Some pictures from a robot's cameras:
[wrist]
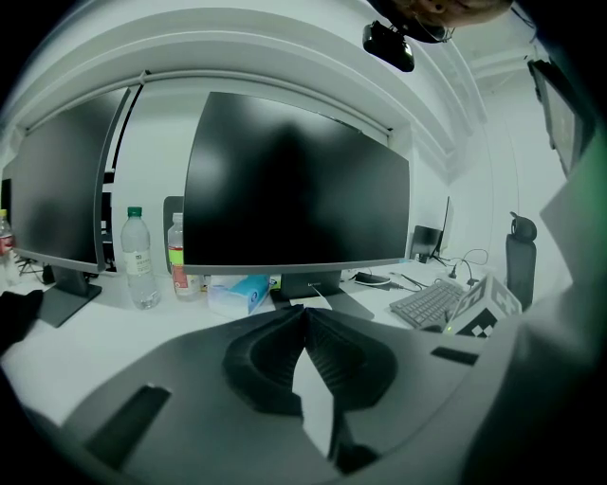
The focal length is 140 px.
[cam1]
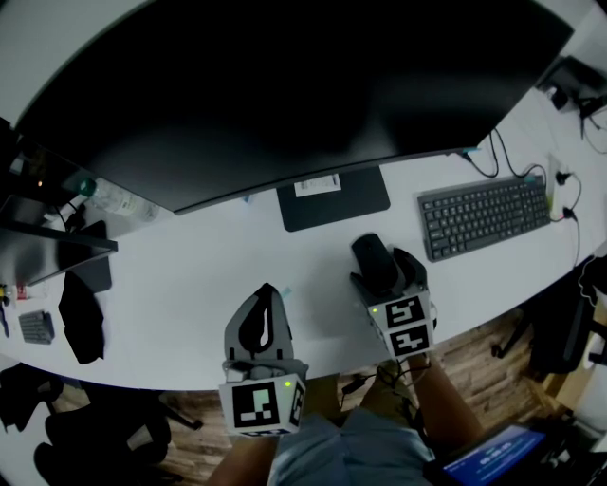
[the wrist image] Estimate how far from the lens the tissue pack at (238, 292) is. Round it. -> The camera is 25 centimetres from the tissue pack at (238, 292).
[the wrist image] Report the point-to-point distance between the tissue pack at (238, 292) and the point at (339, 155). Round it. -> Roughly 33 centimetres in a straight line.
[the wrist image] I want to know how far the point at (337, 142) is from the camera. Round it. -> It's about 25 centimetres away.
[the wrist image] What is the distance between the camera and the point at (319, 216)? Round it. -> It's about 26 centimetres away.
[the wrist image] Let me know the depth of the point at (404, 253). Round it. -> Close to 38 centimetres.
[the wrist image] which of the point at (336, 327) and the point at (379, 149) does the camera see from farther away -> The point at (379, 149) sits farther back.
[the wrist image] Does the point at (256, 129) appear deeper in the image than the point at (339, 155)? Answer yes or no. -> no
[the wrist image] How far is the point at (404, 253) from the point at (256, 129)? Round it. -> I get 48 centimetres.
